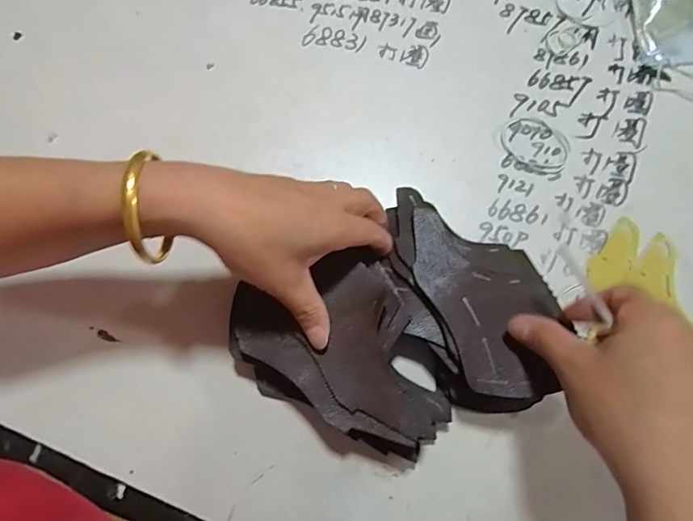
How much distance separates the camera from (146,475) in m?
0.332

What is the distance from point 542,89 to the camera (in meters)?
0.422

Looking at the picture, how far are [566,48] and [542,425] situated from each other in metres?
0.343

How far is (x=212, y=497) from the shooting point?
1.072ft

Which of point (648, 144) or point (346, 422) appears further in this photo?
point (648, 144)

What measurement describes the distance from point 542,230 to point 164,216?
0.295m

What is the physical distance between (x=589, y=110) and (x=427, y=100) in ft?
0.479

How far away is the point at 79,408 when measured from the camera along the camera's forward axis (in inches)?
13.61

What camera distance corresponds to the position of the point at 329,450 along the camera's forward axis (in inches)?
13.10

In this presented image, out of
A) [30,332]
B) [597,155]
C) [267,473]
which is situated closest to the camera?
[267,473]

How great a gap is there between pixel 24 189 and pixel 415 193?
0.819 ft

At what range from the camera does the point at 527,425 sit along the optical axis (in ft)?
1.098

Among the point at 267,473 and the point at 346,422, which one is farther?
the point at 267,473

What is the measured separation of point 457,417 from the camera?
1.104ft

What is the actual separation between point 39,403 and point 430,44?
1.485ft

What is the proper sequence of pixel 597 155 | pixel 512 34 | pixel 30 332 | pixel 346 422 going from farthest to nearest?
pixel 512 34, pixel 597 155, pixel 30 332, pixel 346 422

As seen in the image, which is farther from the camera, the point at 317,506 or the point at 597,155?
the point at 597,155

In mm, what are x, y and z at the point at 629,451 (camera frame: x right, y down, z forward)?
(126, 85, 203)

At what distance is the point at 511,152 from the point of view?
0.403 metres

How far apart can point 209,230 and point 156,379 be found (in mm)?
167

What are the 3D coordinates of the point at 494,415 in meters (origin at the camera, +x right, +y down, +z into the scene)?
(0.109, 0.114, 0.337)

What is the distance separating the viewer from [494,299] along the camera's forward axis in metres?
0.314

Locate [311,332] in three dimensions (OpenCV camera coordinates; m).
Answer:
(-0.023, 0.047, 0.299)
